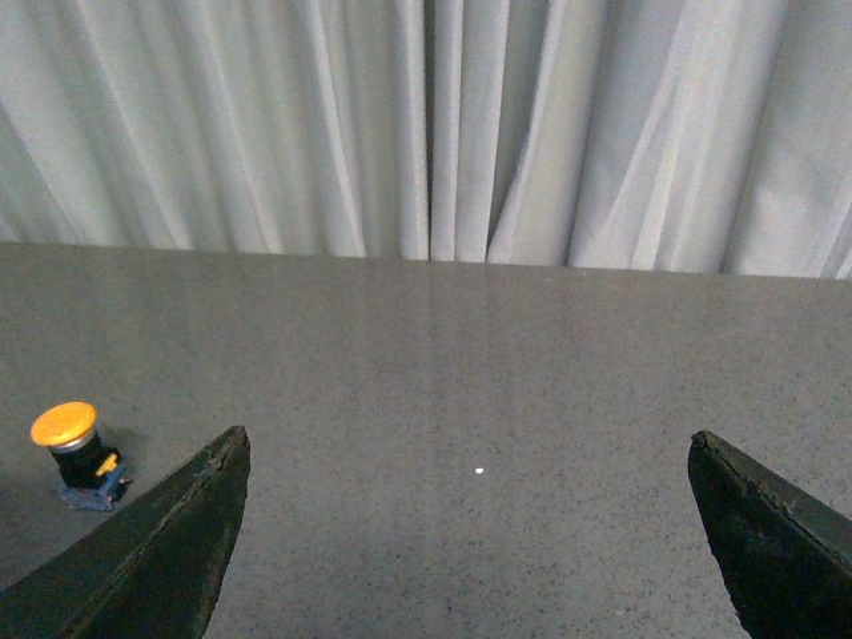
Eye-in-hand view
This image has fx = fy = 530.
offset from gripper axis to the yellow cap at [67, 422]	244 mm left, 158 mm down
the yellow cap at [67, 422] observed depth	344 mm
